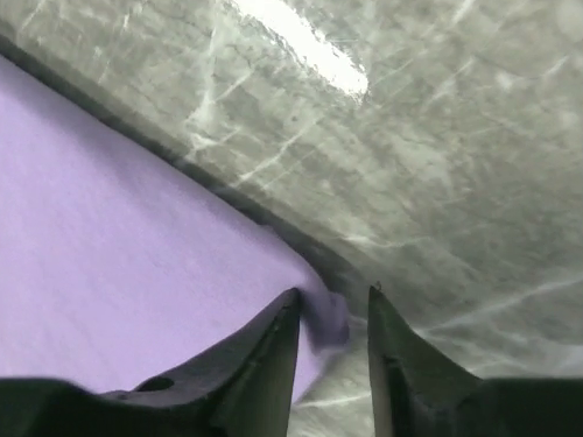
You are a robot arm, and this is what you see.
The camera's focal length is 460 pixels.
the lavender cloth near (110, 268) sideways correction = 9.3 cm left.
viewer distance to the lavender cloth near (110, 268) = 18.8 cm.
